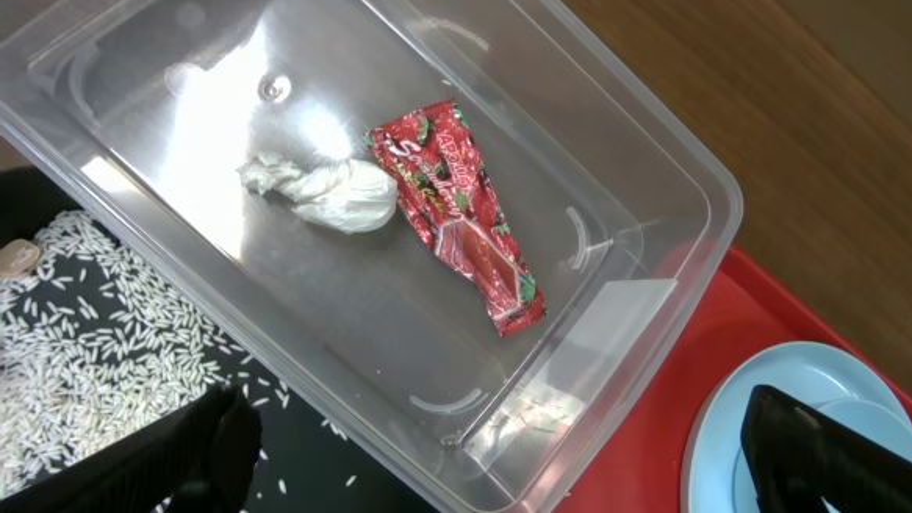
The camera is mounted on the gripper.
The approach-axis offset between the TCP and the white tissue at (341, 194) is 15.7 centimetres.
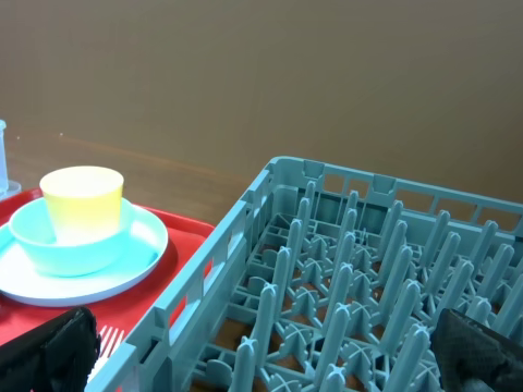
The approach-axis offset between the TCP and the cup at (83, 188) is 26.1 centimetres.
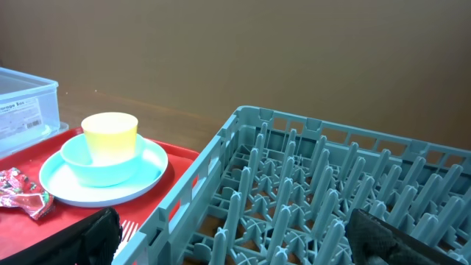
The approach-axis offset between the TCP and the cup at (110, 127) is 26.1 centimetres.
